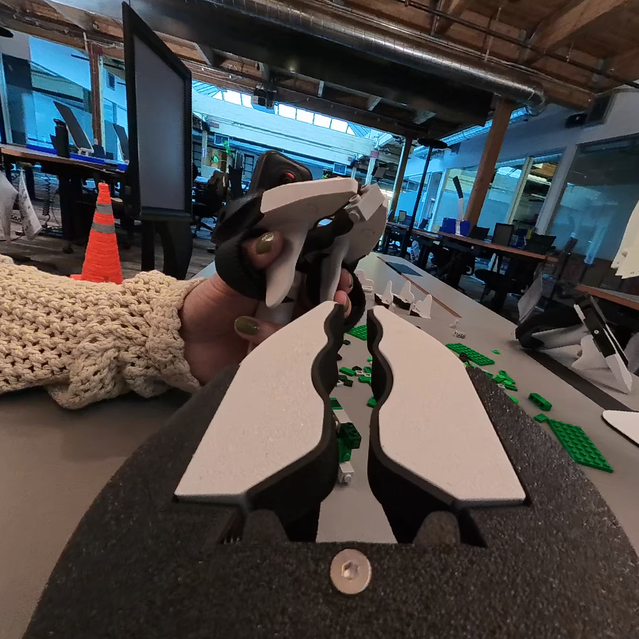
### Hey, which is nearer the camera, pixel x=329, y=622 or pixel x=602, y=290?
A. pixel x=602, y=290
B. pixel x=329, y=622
B

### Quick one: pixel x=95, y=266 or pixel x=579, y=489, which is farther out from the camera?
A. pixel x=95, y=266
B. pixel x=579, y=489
A

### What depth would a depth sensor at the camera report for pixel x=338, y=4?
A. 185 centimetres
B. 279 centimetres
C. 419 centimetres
C

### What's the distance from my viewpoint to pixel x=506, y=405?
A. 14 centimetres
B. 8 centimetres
B

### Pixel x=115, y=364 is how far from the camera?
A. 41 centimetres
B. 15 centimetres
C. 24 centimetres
C

